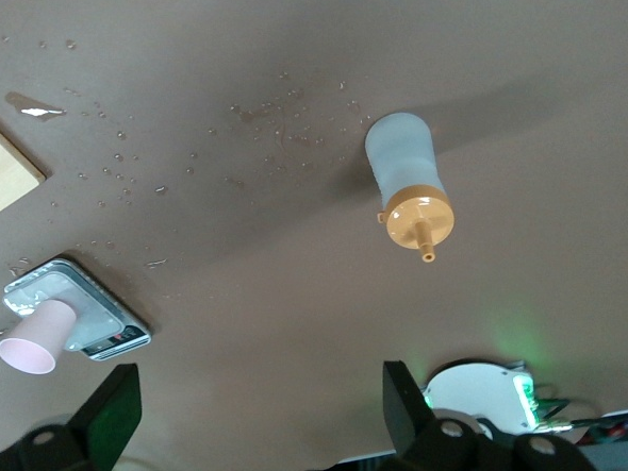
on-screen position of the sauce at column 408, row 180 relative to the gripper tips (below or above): above
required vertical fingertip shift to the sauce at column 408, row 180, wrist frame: 6.9 centimetres up
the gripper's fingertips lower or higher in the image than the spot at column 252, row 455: higher
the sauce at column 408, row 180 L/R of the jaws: right
